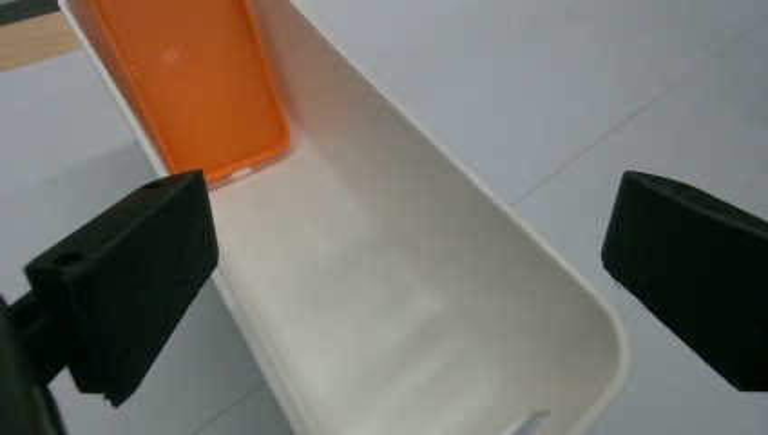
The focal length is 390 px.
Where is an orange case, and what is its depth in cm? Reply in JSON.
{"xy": [191, 82], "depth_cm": 22.0}
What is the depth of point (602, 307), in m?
0.12
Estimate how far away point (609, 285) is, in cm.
23.1
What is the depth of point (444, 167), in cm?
15.4
